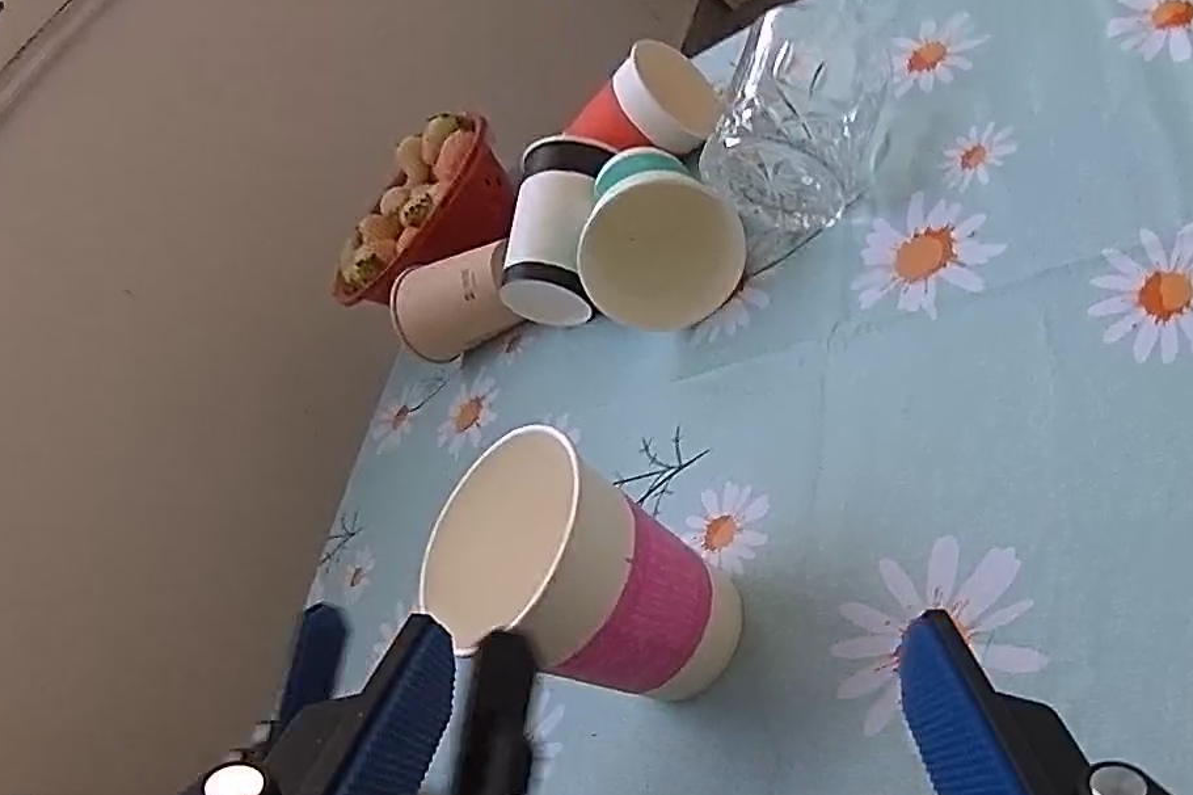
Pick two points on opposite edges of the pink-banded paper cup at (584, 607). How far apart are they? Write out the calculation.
True size ≈ 10.5 cm
Edge pixels: (452, 493), (687, 697)
Apparent size = √((687 − 452)² + (697 − 493)²) = 311 px
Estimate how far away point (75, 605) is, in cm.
61.0
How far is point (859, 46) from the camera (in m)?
0.412
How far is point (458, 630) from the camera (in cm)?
23.3
